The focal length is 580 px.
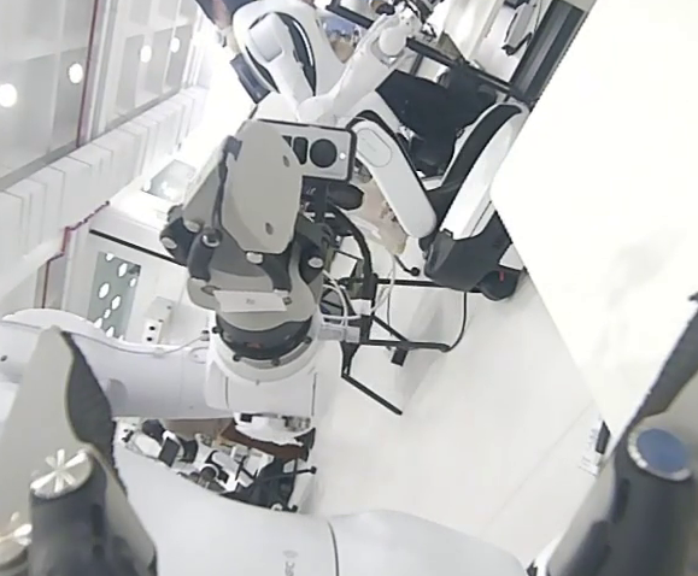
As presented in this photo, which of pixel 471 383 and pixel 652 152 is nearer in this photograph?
pixel 652 152

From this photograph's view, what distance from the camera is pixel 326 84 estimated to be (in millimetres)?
1676

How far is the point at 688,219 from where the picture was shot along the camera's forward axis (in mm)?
345

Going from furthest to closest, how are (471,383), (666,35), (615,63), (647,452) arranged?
(471,383) → (615,63) → (666,35) → (647,452)

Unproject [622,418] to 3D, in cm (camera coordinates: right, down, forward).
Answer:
(17.5, 8.2, 33.2)

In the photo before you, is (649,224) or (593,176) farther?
(593,176)

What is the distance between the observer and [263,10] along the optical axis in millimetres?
1611

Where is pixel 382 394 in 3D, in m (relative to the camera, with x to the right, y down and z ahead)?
(0.263, 0.682, 3.496)

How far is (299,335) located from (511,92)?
6.535 feet

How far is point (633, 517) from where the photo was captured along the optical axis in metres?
0.069

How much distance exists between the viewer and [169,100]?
585.1 cm

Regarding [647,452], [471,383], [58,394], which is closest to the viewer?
[647,452]

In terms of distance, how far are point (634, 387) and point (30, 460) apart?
0.339 m

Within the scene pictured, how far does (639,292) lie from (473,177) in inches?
67.56

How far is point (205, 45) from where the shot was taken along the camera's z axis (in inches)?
228.75

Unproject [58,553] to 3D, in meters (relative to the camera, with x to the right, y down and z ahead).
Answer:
(-0.038, 0.035, 0.072)

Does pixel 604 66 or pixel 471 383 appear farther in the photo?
pixel 471 383

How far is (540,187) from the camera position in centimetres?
57.8

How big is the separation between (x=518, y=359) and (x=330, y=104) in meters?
1.116

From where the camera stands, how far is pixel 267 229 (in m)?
0.244

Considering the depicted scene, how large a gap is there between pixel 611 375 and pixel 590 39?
41.0 centimetres

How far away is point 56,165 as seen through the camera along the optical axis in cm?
489.9

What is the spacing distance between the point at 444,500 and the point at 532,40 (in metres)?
1.932
